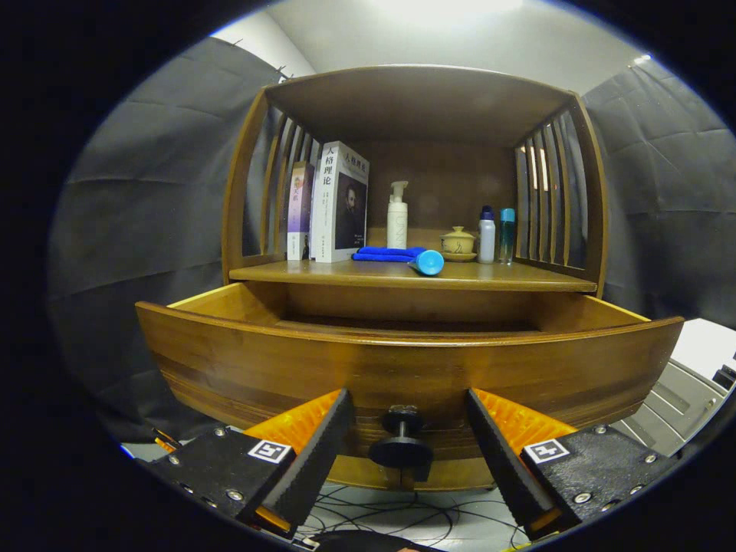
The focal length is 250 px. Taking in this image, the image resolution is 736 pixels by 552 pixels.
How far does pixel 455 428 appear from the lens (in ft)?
0.426

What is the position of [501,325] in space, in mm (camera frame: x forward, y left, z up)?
(405, -243, -104)

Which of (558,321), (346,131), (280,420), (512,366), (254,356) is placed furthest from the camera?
(346,131)

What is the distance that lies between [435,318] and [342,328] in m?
0.168

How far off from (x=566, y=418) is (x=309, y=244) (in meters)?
0.519

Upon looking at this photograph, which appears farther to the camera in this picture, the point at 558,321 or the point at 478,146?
the point at 478,146

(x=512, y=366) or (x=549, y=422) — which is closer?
(x=549, y=422)

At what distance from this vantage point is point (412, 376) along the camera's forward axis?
13.0 centimetres

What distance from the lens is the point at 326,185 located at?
0.438 metres

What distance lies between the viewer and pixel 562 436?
0.052 metres

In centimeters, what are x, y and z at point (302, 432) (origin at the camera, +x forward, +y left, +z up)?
(9.2, 3.4, -8.1)

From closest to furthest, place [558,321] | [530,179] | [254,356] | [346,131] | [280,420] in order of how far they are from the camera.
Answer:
[280,420], [254,356], [558,321], [530,179], [346,131]

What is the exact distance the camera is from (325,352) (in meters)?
0.137

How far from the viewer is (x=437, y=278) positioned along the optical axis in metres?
0.282

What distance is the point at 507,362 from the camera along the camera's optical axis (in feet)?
0.393

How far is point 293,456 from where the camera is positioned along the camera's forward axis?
0.068 m

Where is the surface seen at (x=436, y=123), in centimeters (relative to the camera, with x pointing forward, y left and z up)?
(46.4, -14.0, 40.9)

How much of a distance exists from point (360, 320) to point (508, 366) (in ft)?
1.137

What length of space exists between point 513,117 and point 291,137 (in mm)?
474

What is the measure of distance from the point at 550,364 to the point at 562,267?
31.4 centimetres

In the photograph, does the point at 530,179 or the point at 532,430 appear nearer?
the point at 532,430

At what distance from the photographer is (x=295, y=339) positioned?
139mm

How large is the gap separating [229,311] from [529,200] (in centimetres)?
61.9
